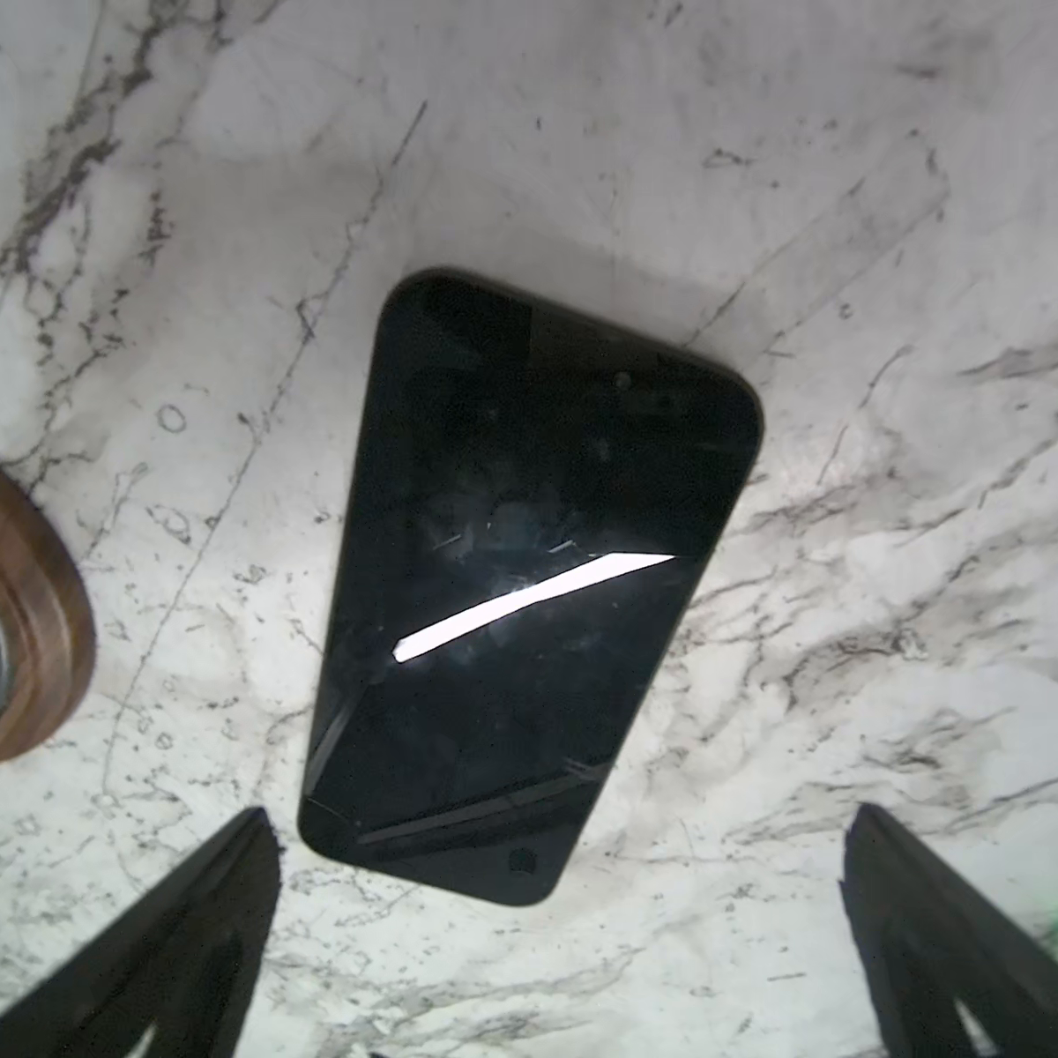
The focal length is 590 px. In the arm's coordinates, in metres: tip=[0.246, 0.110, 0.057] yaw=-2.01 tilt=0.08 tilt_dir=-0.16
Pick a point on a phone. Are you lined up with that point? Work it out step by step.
Phone: pixel (555, 446)
Going straight down, the gripper lands at: (568, 666)
Error right in the image ≈ -0.002 m
Error up in the image ≈ 0.050 m
Image right, in the arm's axes = (cos(yaw), sin(yaw)) = (cos(-2.01), sin(-2.01)) = (-0.425, -0.905)
Image up, in the arm's axes = (-sin(yaw), cos(yaw)) = (0.905, -0.425)
Move = error right · image right + error up · image up = -0.002 · (-0.425, -0.905) + 0.050 · (0.905, -0.425) = (0.046, -0.019) m
Goal = tip + move = (0.246, 0.110) + (0.046, -0.019) = (0.292, 0.091) m
Distance to move = √(0.046² + (-0.019)²) = 0.050 m
Lined up (within 0.02 m)? 0.050 ≥ 0.02, so no
